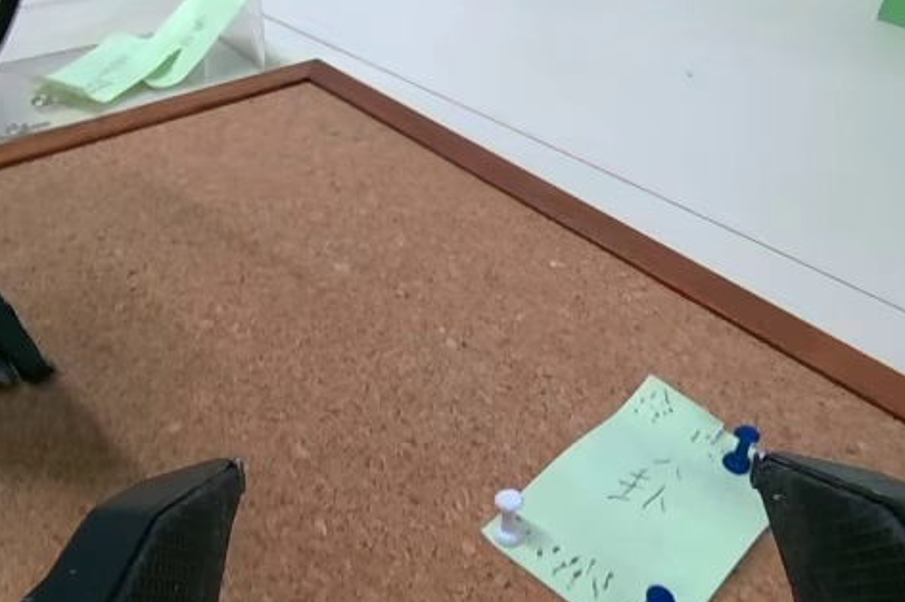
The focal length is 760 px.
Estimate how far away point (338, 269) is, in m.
0.259
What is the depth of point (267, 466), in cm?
19.5
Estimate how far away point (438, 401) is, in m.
0.215
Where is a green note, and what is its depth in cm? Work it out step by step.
Pixel: (633, 518)
Endpoints: (565, 451), (726, 576)
Span in the image = √((726 − 565)² + (576 − 451)²) = 204 px
Real span ≈ 4.9 cm
Depth = focal length × real span ÷ span in the image = 760 × 4.9 ÷ 204 = 18.3 cm
